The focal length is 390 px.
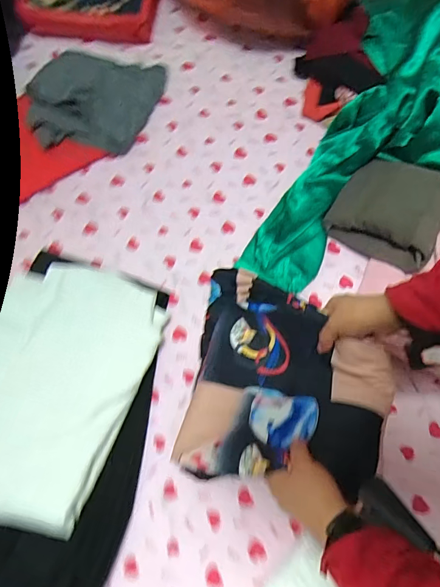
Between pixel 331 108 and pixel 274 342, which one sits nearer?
pixel 274 342

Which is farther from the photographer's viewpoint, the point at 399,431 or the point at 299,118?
the point at 299,118

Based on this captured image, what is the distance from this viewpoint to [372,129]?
24.20 inches

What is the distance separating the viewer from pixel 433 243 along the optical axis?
578 mm

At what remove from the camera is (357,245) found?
0.620 m

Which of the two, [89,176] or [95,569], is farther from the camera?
[89,176]

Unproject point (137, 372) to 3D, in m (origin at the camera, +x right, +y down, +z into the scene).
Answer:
(-0.117, 0.112, 0.549)

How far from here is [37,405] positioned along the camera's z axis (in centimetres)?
52.3

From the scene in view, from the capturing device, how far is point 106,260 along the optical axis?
24.43 inches

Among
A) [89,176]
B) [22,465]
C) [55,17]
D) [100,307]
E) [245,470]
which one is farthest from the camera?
[55,17]

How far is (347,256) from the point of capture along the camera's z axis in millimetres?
625

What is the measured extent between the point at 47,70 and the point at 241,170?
385 millimetres

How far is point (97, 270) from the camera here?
609mm

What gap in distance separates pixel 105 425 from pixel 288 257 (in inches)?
14.19

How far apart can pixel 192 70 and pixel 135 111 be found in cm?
16.0

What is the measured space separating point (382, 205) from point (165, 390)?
1.431 ft

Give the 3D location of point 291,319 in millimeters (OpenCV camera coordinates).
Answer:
(99, 37, 538)

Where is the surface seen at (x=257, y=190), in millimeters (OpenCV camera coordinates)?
(66, -179, 674)

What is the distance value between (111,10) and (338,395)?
32.54 inches

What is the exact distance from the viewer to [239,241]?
641mm

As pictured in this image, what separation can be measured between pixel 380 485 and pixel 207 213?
467mm

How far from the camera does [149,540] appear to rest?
50.0cm

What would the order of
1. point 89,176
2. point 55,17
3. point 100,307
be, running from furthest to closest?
point 55,17, point 89,176, point 100,307
